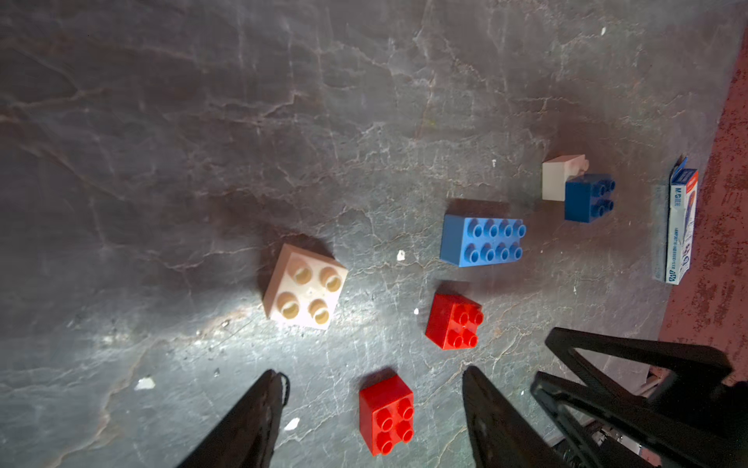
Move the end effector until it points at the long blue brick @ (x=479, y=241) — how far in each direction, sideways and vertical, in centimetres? Right 7.5 cm; up 0.1 cm.
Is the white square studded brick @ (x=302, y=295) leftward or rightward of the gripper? Left.
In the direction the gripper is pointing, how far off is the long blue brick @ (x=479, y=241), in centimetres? 9.8 cm.
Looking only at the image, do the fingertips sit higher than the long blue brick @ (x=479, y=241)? No.
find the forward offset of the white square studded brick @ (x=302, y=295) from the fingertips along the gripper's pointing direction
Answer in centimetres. 3.8 cm.
